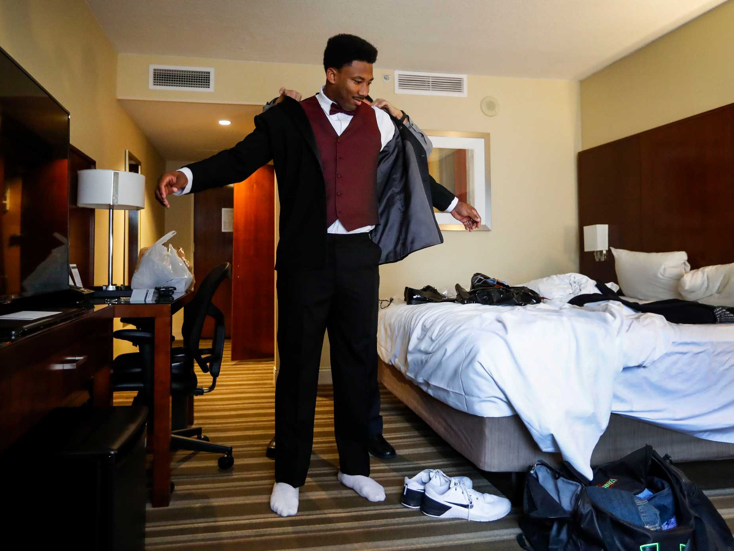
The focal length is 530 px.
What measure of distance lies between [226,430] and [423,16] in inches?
114

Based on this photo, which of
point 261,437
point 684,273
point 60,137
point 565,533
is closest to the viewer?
point 565,533

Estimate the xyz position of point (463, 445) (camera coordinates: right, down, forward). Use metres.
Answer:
(0.36, 0.63, 1.95)

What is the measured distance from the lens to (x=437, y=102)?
4.46m

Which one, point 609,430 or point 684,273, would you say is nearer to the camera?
point 609,430

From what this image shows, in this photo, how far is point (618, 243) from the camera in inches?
167

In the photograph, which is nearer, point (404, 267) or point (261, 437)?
point (261, 437)

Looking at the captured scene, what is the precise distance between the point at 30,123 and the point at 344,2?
226 cm

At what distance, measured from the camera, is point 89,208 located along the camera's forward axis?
3.41 m

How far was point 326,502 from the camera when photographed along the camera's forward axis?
1929 millimetres

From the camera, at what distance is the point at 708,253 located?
11.3 feet

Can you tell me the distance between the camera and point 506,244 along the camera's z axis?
462 centimetres

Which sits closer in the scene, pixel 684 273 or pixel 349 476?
pixel 349 476

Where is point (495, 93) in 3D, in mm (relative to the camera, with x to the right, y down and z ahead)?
(1116, -1580, 4587)

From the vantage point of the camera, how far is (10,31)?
2.28 m

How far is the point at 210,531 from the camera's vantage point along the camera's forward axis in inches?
67.7

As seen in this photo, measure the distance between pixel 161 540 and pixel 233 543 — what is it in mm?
228

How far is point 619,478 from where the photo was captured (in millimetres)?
1721

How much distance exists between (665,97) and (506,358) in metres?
3.10

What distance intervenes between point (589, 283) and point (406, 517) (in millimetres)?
2014

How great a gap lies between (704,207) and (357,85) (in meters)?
2.78

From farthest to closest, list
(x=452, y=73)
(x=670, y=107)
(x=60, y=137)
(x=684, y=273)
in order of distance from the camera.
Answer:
(x=452, y=73)
(x=670, y=107)
(x=684, y=273)
(x=60, y=137)

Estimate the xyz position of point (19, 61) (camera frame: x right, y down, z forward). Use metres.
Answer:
(-1.59, -0.98, 2.38)
